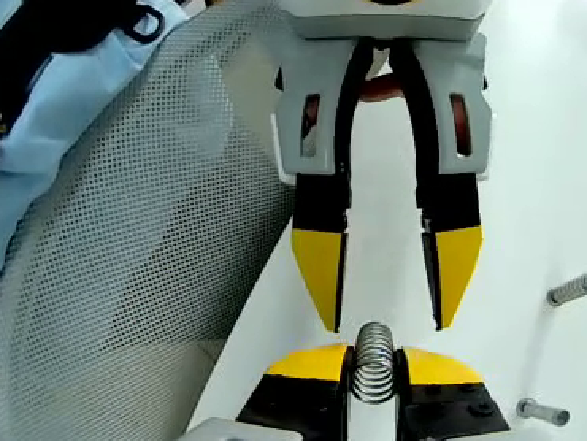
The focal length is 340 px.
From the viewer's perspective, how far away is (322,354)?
0.101 m

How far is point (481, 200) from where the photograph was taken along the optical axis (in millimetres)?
252

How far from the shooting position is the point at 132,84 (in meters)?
0.216

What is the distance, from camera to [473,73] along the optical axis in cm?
11.5

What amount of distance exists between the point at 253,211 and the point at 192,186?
0.212 ft

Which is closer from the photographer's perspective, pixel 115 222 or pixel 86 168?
pixel 86 168

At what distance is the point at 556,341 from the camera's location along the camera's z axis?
0.629ft

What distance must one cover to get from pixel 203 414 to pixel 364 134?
0.943 feet

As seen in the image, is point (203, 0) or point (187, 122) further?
point (203, 0)

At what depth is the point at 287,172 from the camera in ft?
0.447

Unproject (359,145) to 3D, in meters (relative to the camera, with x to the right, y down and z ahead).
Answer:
(0.060, -0.069, 0.300)

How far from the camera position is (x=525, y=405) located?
171 mm

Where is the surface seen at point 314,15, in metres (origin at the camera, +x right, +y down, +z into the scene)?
(0.005, -0.073, 0.104)

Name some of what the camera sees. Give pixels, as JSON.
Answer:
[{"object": "mesh chair", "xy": [148, 275]}]

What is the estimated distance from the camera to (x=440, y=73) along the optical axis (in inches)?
4.66

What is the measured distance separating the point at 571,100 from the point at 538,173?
0.128 m

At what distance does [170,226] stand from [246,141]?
0.099 m

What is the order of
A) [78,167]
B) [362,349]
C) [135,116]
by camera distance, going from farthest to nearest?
[135,116] > [78,167] > [362,349]
